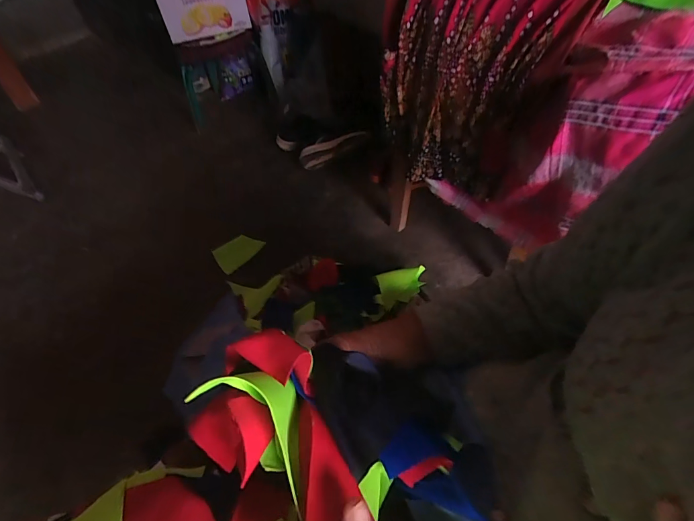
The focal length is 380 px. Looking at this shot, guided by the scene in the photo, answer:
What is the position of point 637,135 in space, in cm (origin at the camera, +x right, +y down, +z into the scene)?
(35.4, -15.2, 46.0)

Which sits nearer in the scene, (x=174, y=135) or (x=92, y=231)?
(x=92, y=231)

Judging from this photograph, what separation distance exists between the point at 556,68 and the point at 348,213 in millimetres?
702

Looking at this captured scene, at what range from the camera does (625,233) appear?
252 millimetres

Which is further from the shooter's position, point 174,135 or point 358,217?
point 174,135

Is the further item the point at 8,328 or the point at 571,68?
the point at 8,328

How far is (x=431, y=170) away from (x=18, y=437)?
41.70 inches

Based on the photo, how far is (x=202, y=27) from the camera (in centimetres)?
143.2

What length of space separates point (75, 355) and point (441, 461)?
97.5 centimetres

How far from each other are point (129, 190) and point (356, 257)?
84.1 cm

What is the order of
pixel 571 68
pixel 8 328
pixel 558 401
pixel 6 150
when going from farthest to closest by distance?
pixel 6 150 → pixel 8 328 → pixel 571 68 → pixel 558 401

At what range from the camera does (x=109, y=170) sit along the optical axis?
4.451ft

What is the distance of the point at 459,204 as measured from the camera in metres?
0.831

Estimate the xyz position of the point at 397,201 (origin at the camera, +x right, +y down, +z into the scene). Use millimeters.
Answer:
(152, -178, 1149)

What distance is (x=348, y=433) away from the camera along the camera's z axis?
0.282 metres

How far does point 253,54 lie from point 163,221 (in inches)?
37.81

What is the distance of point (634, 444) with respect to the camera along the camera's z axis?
206mm

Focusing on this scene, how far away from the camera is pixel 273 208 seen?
3.799ft

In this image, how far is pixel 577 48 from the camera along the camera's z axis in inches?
20.33

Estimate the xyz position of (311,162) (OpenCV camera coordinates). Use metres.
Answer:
(-0.131, -0.359, 1.382)

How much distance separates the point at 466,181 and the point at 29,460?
1.065 m

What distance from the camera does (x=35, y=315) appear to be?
0.967 metres

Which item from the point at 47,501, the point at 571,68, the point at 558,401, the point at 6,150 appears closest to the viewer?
the point at 558,401
